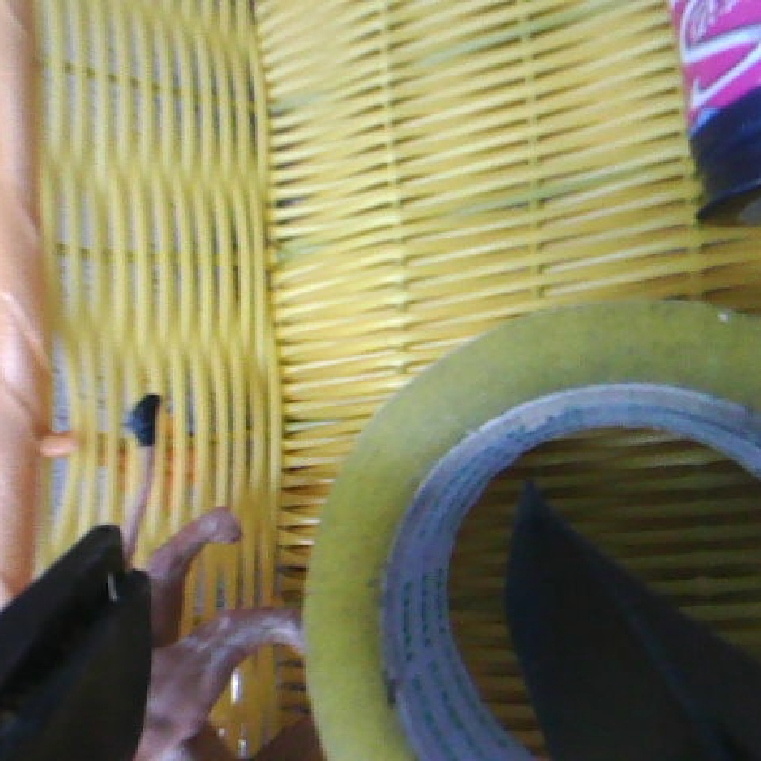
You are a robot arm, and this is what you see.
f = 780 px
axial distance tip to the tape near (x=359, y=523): 2.6 centimeters
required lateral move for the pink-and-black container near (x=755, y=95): right
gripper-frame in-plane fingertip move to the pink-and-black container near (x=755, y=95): right: 7.7 centimeters and up: 6.6 centimeters
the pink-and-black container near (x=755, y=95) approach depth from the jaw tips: 5.2 centimeters
